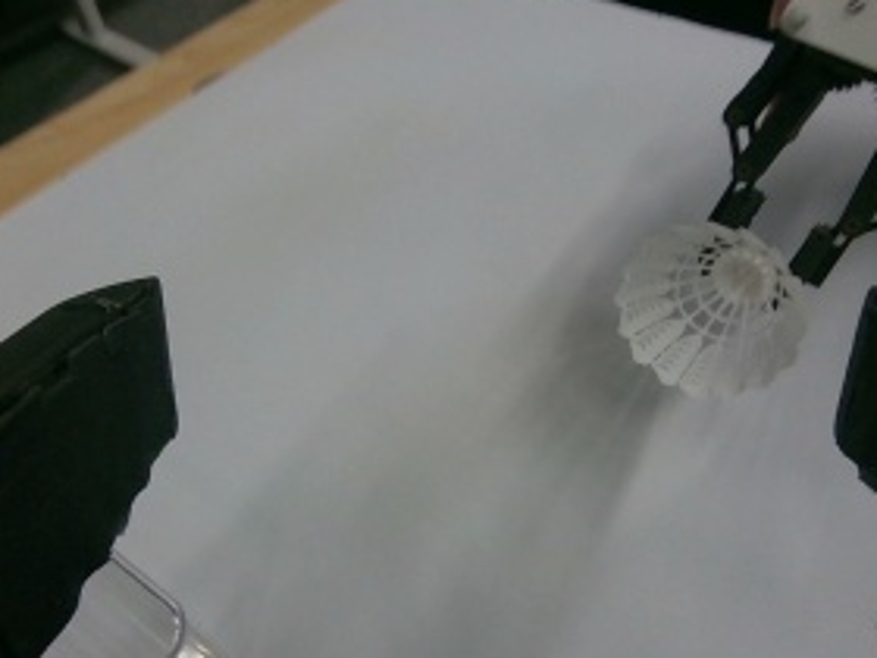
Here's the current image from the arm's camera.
Query: Tell me how wide the white shuttlecock is. Report lengths in mm. A rough figure will do.
Result: 68 millimetres
Query: How far into the scene is the white shuttlecock, counting from the camera in mm? A rough figure will do.
Result: 273 millimetres
